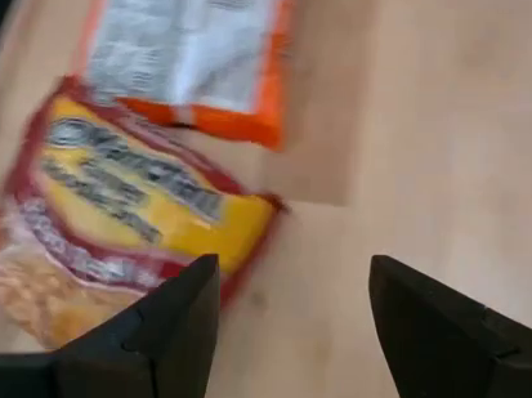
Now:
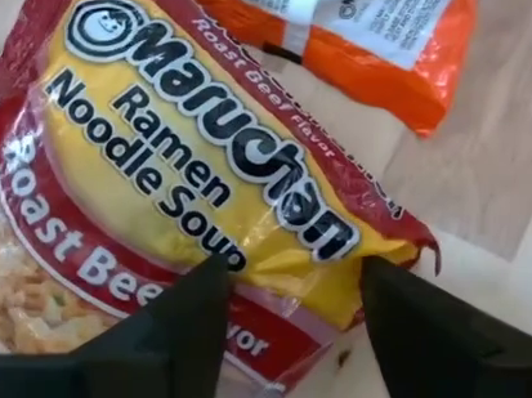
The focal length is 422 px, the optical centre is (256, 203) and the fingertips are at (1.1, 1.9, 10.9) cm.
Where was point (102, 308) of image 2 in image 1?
[87, 284]
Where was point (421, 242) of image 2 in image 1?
[273, 201]
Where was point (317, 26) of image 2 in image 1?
[194, 104]
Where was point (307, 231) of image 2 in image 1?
[196, 204]
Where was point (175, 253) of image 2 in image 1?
[121, 238]
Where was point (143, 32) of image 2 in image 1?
[92, 131]
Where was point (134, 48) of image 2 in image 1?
[88, 139]
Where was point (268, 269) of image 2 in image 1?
[179, 233]
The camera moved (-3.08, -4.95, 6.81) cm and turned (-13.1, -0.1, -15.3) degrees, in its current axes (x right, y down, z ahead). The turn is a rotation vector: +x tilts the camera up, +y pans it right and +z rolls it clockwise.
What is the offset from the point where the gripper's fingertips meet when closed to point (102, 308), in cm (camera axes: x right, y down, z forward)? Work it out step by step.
Same point in image 1: (87, 284)
Lens distortion: small
With the camera's turn undone = (87, 284) rotated by (13.1, 0.1, 15.3) degrees = (86, 141)
Parallax in y = 141 - 308 = -167 px
Pixels from centre = 141 - 203 = -62 px
Depth = (focal length · move down - pixels from centre · move ahead) / parallax = (422 · (-4.95) - (-62) · 6.81) / (-167) = (-2088.9 - (-422.22)) / (-167) = -1666.68 / (-167) = 10.0 cm
Right of the camera = (x - centre x) · depth / focal length = (102 - 256) · 10.0 / 422 = -3.6 cm
Down from the camera = (y - centre y) · depth / focal length = (308 - 203) · 10.0 / 422 = 2.5 cm
From the fingertips = (right, down, depth) - fingertips = (-3.6, 2.5, 10.0) - (1.1, 1.9, 10.9) = (-4.7, 0.6, -0.9) cm
Would the fingertips close on that exact spot? maybe
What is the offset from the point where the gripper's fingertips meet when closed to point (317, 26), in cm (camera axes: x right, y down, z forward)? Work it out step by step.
Same point in image 1: (194, 104)
Lens distortion: small
With the camera's turn undone = (194, 104) rotated by (13.1, 0.1, 15.3) degrees = (234, -19)
Parallax in x = 234 - 317 = -83 px
Pixels from centre = 234 - 256 = -22 px
Depth = (focal length · move right - pixels from centre · move ahead) / parallax = (422 · (-3.08) - (-22) · 6.81) / (-83) = (-1299.76 - (-149.82)) / (-83) = -1149.94 / (-83) = 13.9 cm
Right of the camera = (x - centre x) · depth / focal length = (317 - 256) · 13.9 / 422 = 2.0 cm
Down from the camera = (y - centre y) · depth / focal length = (26 - 203) · 13.9 / 422 = -5.8 cm
From the fingertips = (right, down, depth) - fingertips = (2.0, -5.8, 13.9) - (1.1, 1.9, 10.9) = (0.9, -7.7, 3.0) cm
Would the fingertips close on that exact spot? no
